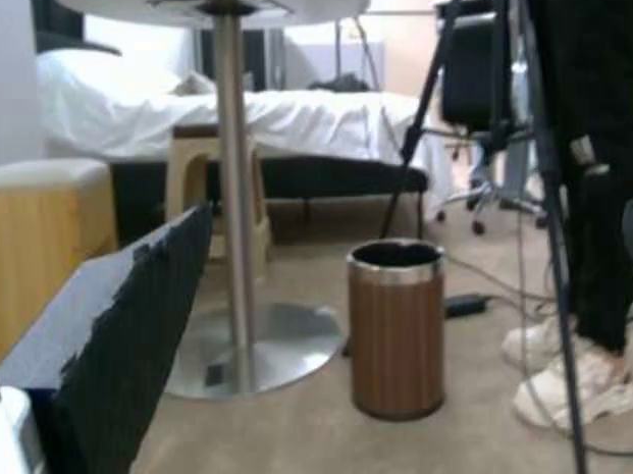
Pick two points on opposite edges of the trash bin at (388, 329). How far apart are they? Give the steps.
Real size ≈ 19.7 cm
Edges: (350, 330), (442, 329)
Size in the image = √((442 - 350)² + (330 - 329)²) = 92 px
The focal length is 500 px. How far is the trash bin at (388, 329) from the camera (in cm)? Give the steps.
Distance from the camera = focal length × real size / size in the image = 500 × 19.7 / 92 = 107.1 cm
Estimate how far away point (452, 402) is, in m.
1.122
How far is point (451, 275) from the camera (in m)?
1.932
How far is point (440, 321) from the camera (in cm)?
107.1
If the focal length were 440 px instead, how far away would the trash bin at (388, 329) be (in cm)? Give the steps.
Distance from the camera = focal length × real size / size in the image = 440 × 19.7 / 92 = 94.2 cm
